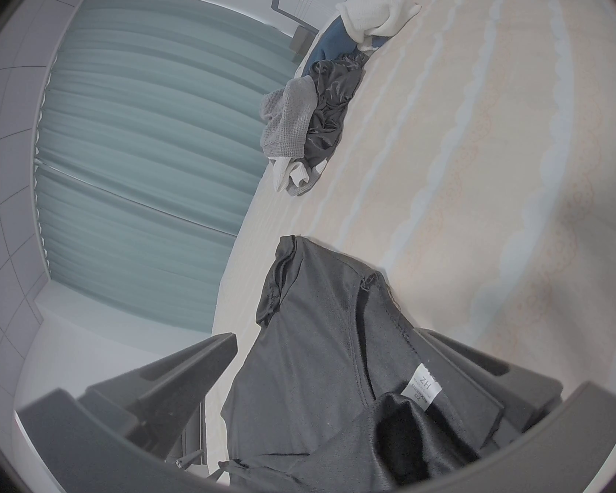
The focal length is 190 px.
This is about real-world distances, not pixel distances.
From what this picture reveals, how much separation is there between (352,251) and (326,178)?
0.16 metres

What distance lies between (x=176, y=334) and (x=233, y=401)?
8.162 feet

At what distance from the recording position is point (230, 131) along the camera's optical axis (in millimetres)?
1286

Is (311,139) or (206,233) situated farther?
(206,233)

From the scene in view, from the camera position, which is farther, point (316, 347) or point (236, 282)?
point (236, 282)

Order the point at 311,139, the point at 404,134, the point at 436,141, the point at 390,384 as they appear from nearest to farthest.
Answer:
the point at 390,384 < the point at 436,141 < the point at 404,134 < the point at 311,139

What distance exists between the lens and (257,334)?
1.163 feet

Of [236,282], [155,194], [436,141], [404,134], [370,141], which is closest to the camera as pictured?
[436,141]

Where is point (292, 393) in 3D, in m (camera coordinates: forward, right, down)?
(0.191, -0.020, 0.171)

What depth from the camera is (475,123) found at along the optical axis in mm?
93

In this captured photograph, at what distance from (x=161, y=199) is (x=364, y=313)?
6.165 feet

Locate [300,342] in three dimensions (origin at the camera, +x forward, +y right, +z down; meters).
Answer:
(0.211, -0.009, 0.113)

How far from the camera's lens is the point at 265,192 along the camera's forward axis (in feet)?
2.55

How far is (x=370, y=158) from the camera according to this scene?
7.96 inches

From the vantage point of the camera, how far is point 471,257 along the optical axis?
3.43 inches

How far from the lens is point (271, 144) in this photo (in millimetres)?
289

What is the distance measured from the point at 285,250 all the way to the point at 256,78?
154.4cm

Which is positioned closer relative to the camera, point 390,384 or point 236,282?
point 390,384

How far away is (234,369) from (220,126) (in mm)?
1554

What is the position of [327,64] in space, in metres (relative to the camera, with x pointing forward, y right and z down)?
(0.281, 0.033, -0.357)

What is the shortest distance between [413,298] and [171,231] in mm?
2003

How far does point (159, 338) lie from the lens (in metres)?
1.93

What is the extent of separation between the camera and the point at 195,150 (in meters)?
1.28
